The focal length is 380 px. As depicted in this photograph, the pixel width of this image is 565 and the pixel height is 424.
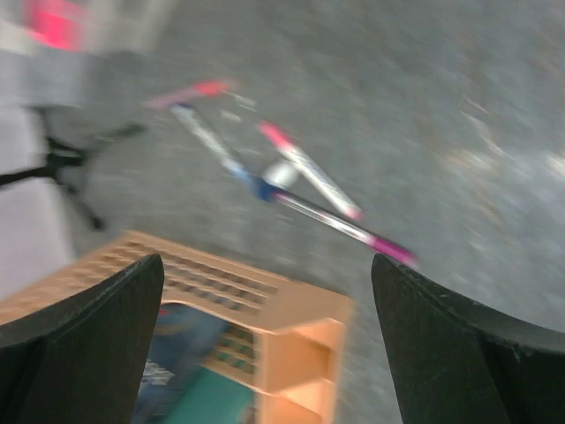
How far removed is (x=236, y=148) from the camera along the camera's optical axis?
402 mm

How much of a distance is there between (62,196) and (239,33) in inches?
16.04

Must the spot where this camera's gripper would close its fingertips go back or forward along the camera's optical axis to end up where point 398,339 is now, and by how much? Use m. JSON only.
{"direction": "back", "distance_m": 0.031}

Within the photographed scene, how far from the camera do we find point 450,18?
0.906 ft

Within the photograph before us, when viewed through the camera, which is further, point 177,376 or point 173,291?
point 173,291

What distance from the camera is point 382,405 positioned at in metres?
0.439

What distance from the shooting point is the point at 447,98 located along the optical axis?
296 millimetres

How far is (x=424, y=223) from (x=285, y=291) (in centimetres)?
15.9

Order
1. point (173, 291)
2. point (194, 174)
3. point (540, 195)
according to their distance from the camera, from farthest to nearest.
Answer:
point (194, 174), point (173, 291), point (540, 195)

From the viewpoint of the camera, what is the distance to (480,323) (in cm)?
8.1

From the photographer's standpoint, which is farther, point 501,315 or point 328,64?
point 328,64

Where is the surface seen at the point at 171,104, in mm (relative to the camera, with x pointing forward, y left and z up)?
(419, 123, 119)

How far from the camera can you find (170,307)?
42.5 centimetres

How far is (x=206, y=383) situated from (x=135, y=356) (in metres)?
0.316

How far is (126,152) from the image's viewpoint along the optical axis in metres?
0.482

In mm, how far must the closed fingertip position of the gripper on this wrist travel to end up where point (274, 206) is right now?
259

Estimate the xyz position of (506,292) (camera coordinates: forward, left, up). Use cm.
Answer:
(32.9, -19.1, -6.9)

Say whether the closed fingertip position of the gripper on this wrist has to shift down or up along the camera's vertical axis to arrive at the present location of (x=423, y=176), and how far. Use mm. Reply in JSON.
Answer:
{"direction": "up", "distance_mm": 49}

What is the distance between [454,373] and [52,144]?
55.0cm

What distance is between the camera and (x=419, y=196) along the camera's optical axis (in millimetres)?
333

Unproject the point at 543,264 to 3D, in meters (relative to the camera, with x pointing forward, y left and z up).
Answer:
(0.308, -0.208, -0.042)

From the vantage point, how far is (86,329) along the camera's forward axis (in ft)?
0.283

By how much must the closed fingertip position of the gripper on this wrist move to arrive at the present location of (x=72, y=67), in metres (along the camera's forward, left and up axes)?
(0.120, 0.145, 0.123)

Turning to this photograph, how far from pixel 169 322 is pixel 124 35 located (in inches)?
12.52

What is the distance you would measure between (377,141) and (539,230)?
0.144 metres

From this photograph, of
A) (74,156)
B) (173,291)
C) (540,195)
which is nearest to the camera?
(540,195)

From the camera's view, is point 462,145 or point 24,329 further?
point 462,145
